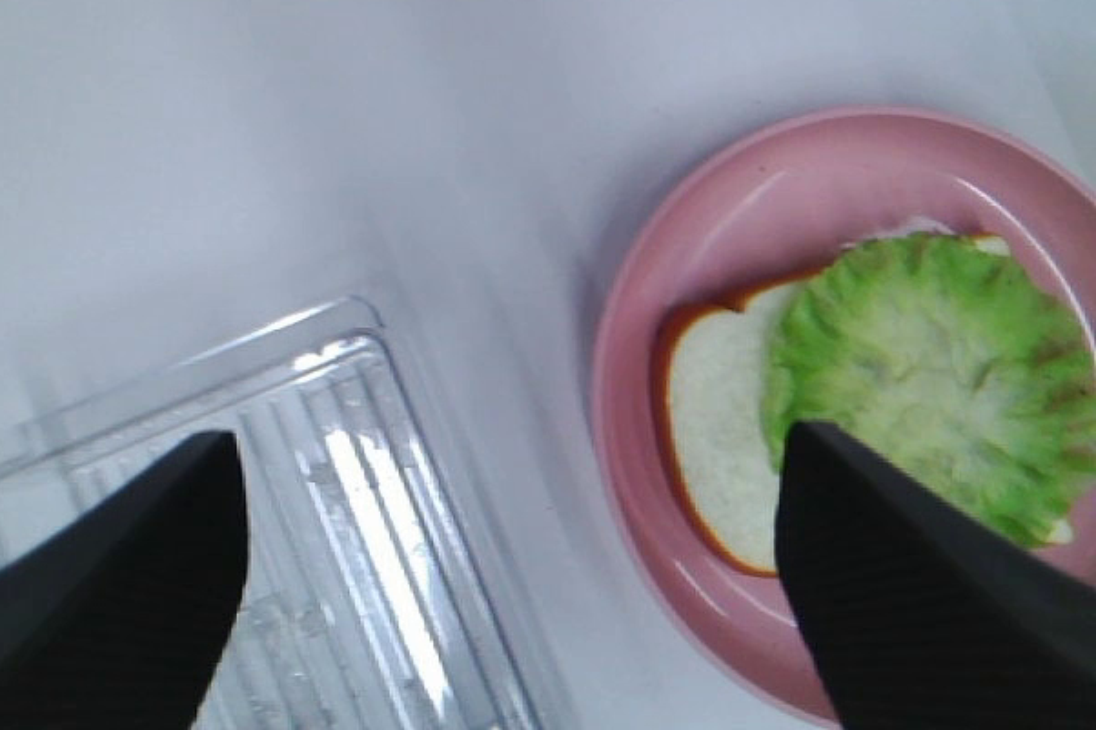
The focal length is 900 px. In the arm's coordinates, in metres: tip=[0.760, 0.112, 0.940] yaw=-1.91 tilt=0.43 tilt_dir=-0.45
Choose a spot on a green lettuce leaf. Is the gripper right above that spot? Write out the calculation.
Green lettuce leaf: pixel (923, 343)
Going straight down, the gripper lands at: (467, 378)
Offset right in the image ≈ 0.154 m
Offset up in the image ≈ 0.016 m
Image right, in the arm's axes = (cos(yaw), sin(yaw)) = (cos(-1.91), sin(-1.91)) = (-0.333, -0.943)
Image up, in the arm's axes = (-sin(yaw), cos(yaw)) = (0.943, -0.333)
Move = offset right × image right + offset up × image up = 0.154 × (-0.333, -0.943) + 0.016 × (0.943, -0.333) = (-0.036, -0.151) m
Target = tip + move = (0.760, 0.112) + (-0.036, -0.151) = (0.724, -0.039) m
Length of the move = √((-0.036)² + (-0.151)²) = 0.155 m
Lined up (within 0.02 m)? 0.155 ≥ 0.02, so no
